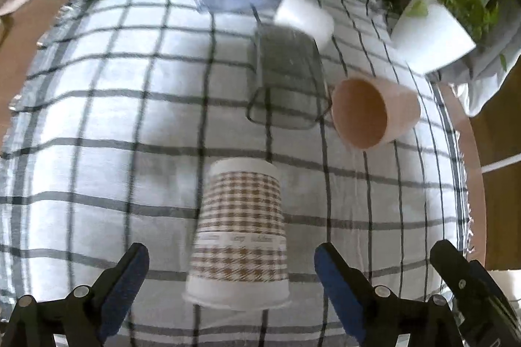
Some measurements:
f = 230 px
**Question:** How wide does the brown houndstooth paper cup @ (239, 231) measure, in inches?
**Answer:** roughly 2.3 inches

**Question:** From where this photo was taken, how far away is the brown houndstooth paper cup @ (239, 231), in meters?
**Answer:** Maybe 0.128 meters.

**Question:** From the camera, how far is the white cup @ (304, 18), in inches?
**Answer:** Depth: 7.0 inches.

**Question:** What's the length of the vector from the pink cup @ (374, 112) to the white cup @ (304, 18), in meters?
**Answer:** Looks like 0.119 meters.

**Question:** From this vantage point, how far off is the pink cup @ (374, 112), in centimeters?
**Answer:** 18.0 centimeters, roughly.

